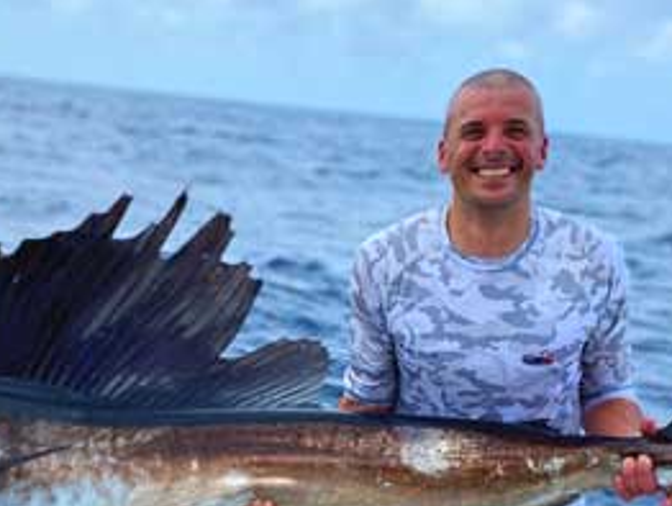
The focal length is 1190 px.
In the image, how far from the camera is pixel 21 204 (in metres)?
14.8

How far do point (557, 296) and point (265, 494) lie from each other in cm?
53

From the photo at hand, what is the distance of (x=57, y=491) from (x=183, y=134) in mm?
34530

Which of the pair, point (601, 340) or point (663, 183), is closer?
point (601, 340)

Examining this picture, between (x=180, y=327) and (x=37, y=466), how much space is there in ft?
0.99

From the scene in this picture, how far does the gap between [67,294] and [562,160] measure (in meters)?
42.6

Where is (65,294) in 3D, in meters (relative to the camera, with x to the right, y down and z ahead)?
(-0.40, 0.06, 1.75)

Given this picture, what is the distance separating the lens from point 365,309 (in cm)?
188

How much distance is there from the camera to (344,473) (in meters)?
1.69

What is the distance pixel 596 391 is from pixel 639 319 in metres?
8.80

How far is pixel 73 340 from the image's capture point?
5.73ft

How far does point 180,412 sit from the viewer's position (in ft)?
5.62

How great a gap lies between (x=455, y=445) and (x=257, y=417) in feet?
0.94

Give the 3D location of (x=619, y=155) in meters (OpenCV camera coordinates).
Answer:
(12.94, -4.38, 57.47)

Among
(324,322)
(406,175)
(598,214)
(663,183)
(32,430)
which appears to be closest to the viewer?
(32,430)

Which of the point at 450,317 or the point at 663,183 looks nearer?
the point at 450,317

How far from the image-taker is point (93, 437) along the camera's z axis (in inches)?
65.5

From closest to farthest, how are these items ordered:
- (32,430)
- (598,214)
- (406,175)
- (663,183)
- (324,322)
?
(32,430) → (324,322) → (598,214) → (406,175) → (663,183)

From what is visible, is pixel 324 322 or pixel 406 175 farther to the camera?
pixel 406 175

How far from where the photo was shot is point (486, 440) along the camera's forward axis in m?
1.72

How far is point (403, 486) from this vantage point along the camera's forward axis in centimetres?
170

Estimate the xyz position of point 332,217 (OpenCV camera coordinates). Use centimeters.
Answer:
(-6, -48, 1637)

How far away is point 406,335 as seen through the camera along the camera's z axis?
6.06 ft
